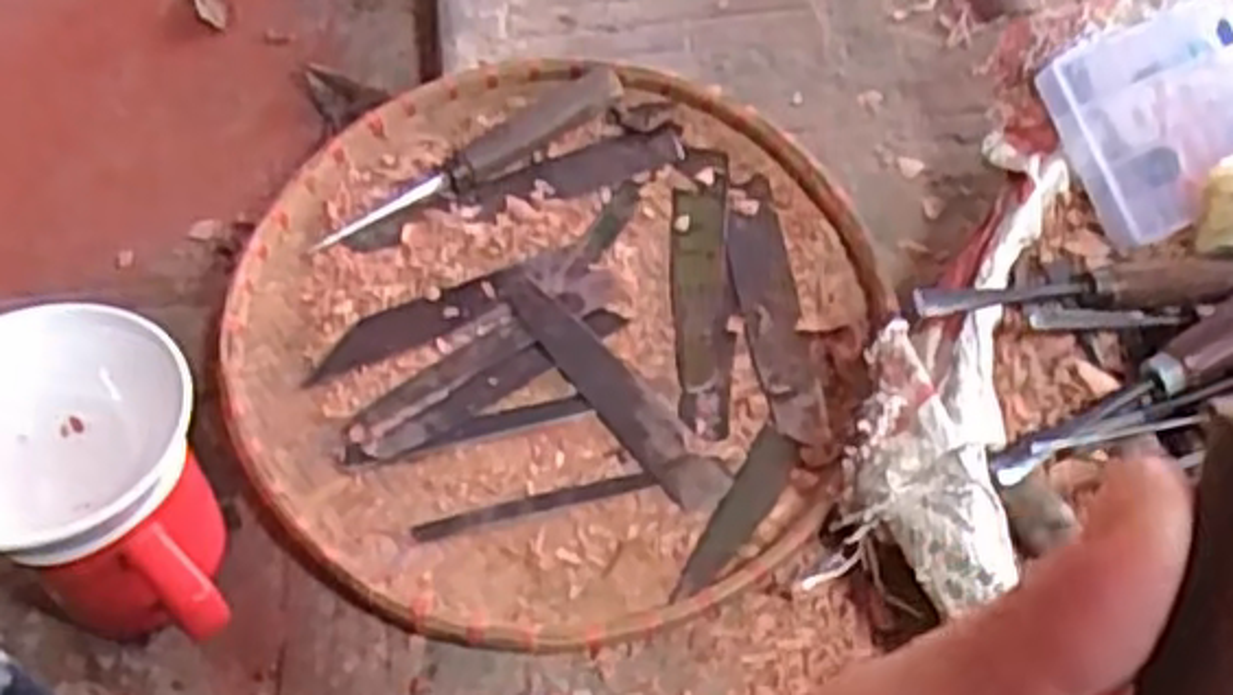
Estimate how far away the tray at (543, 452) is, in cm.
55.9
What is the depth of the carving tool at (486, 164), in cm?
59.9
